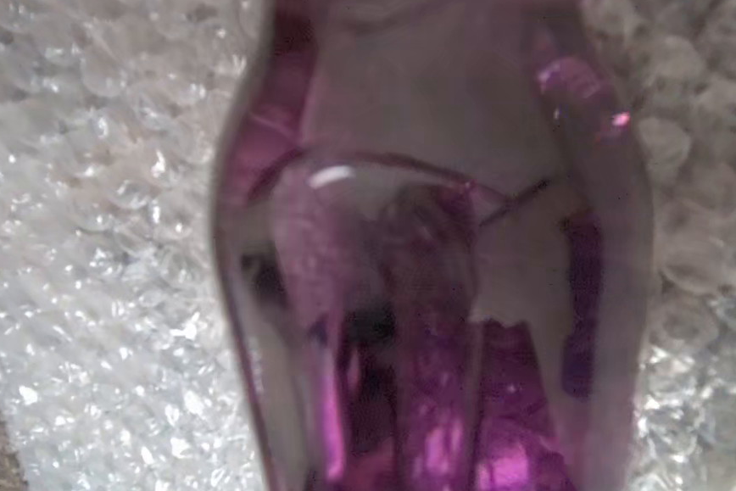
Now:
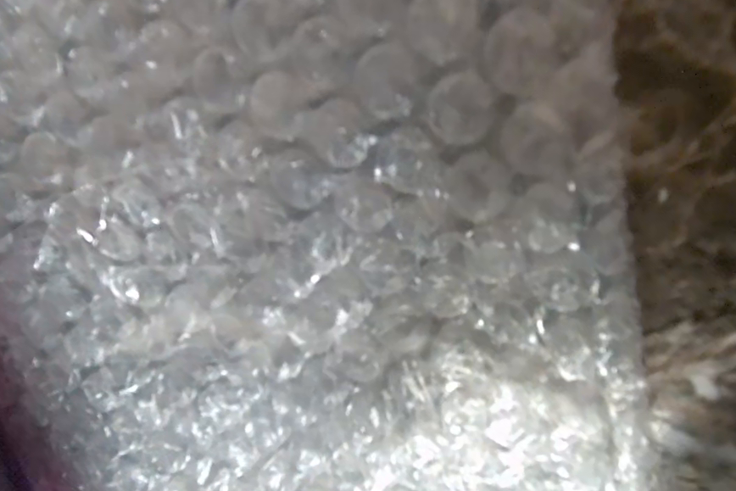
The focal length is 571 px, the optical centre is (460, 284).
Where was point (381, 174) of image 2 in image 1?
out of view
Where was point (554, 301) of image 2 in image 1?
out of view
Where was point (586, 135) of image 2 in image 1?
out of view
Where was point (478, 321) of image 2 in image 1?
out of view
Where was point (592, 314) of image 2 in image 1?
out of view
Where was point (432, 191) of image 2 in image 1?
out of view
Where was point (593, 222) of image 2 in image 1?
out of view
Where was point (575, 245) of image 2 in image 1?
out of view
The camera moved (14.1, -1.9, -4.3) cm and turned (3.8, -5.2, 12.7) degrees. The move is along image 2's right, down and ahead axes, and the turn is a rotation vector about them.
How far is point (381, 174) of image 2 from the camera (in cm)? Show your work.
Same point in image 1: out of view, so can't triangulate
Depth by eye ≈ 9.2 cm
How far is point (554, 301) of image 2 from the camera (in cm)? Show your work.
Same point in image 1: out of view, so can't triangulate
Depth by eye ≈ 9.2 cm
